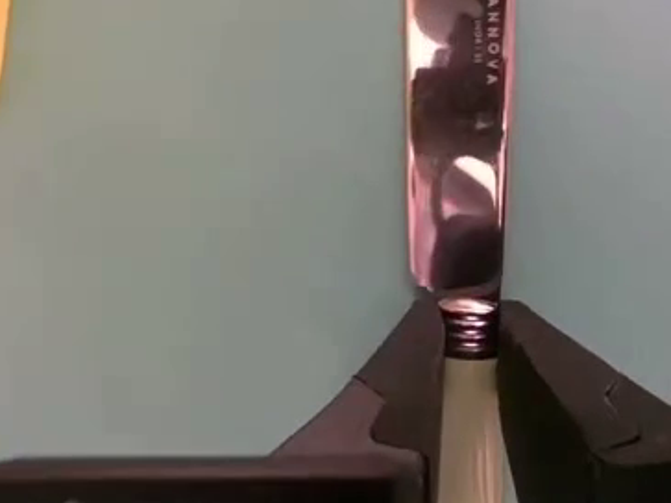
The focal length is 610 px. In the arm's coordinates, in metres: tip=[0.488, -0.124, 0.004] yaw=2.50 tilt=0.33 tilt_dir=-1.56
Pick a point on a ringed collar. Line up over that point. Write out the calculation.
Ringed collar: at (472, 331)
Spot straight below the gripper: (482, 332)
Offset right in the image ≈ -0.001 m
Offset up in the image ≈ 0.001 m
Image right, in the arm's axes = (cos(yaw), sin(yaw)) = (cos(2.50), sin(2.50)) = (-0.801, 0.598)
Image up, in the arm's axes = (-sin(yaw), cos(yaw)) = (-0.598, -0.801)
Move = offset right × image right + offset up × image up = -0.001 × (-0.801, 0.598) + 0.001 × (-0.598, -0.801) = (0.000, -0.001) m
Goal = tip + move = (0.488, -0.124) + (0.000, -0.001) = (0.488, -0.125) m
Distance to move = √(0.000² + (-0.001)²) = 0.001 m
Lined up to begin with (within 0.02 m)? 0.001 < 0.02, so yes
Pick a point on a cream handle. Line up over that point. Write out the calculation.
Cream handle: at (470, 439)
Spot straight below the gripper: (482, 332)
Offset right in the image ≈ -0.001 m
Offset up in the image ≈ -0.019 m
Image right, in the arm's axes = (cos(yaw), sin(yaw)) = (cos(2.50), sin(2.50)) = (-0.801, 0.598)
Image up, in the arm's axes = (-sin(yaw), cos(yaw)) = (-0.598, -0.801)
Move = offset right × image right + offset up × image up = -0.001 × (-0.801, 0.598) + (-0.019) × (-0.598, -0.801) = (0.012, 0.015) m
Goal = tip + move = (0.488, -0.124) + (0.012, 0.015) = (0.500, -0.109) m
Distance to move = √(0.012² + 0.015²) = 0.019 m
Lined up to begin with (within 0.02 m)? 0.019 < 0.02, so yes
